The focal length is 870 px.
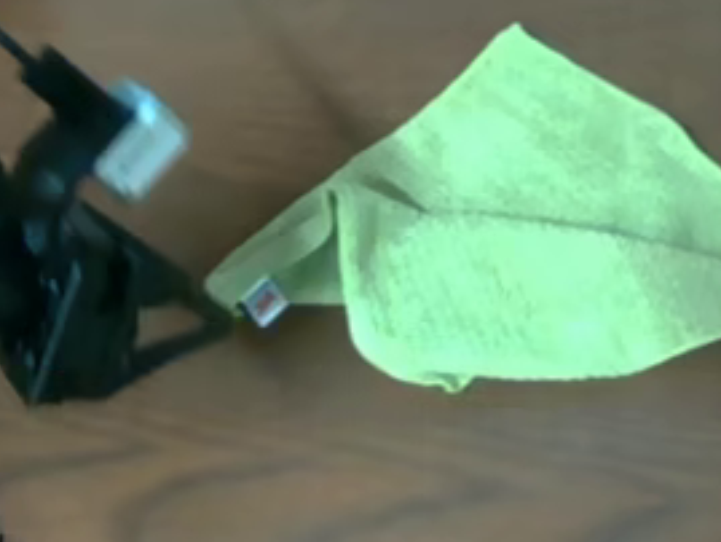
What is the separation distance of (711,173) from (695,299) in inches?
3.91

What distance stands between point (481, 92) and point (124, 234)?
0.900 ft

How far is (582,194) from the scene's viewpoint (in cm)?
51.5

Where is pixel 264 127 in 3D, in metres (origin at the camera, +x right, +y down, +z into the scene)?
(-0.066, -0.100, 0.603)

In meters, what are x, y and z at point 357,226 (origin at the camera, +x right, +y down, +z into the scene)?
(-0.001, -0.026, 0.490)

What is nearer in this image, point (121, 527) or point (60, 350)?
point (60, 350)

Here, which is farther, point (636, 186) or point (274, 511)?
point (636, 186)

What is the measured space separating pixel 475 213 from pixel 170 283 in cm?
18.9

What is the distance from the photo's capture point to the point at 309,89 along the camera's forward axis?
61.1 cm

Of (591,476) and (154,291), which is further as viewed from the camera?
(591,476)

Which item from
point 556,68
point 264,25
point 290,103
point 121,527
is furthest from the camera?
point 264,25

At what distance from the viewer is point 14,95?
0.676m

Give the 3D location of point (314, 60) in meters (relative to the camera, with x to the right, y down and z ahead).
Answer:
(-0.033, -0.153, 0.625)

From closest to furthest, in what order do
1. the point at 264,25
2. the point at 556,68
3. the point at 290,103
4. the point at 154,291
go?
the point at 154,291 < the point at 556,68 < the point at 290,103 < the point at 264,25

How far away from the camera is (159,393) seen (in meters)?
0.517

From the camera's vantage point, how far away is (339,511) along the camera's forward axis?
0.460 meters

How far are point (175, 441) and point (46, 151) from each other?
202 mm

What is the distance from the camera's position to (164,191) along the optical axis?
23.35 inches

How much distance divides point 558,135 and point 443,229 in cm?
10.6

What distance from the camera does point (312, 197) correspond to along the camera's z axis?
1.754 ft

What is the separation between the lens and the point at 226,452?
1.607 ft

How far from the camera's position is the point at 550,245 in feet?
1.560

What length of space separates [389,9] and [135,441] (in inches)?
13.82
